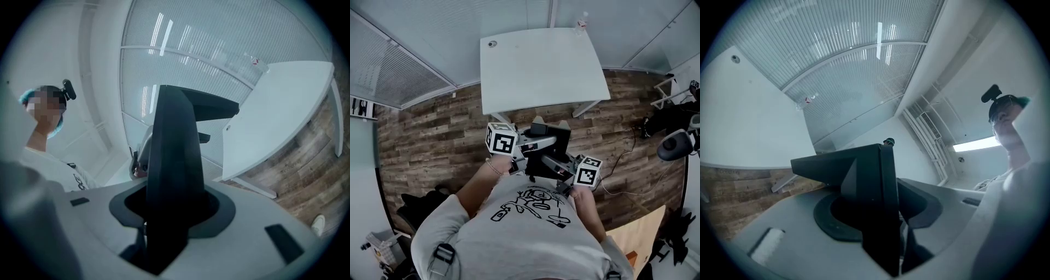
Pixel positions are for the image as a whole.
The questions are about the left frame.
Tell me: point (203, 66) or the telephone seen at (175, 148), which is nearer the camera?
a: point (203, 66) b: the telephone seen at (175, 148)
b

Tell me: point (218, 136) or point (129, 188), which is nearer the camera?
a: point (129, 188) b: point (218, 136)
a

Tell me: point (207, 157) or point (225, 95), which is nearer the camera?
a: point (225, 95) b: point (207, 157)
a

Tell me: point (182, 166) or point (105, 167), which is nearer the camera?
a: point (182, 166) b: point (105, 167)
a

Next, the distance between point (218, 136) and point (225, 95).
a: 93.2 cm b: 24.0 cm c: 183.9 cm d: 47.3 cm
d

